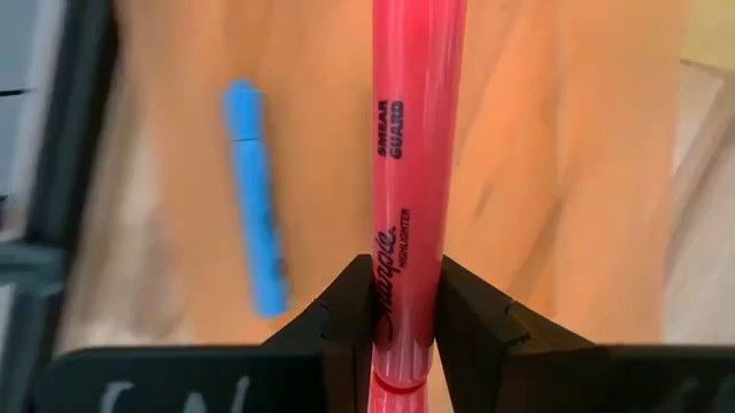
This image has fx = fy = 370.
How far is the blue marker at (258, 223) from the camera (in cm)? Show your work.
Real size ≈ 12.1 cm
Endpoints: (240, 80), (271, 316)
Size in pixels = sqrt((271 - 240)^2 + (316 - 80)^2) = 238 px
Distance from the camera = focal length * real size / size in pixels = 370 * 12.1 / 238 = 18.8 cm
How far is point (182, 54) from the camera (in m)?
0.18
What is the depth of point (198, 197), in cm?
19.9
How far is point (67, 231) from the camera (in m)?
0.20
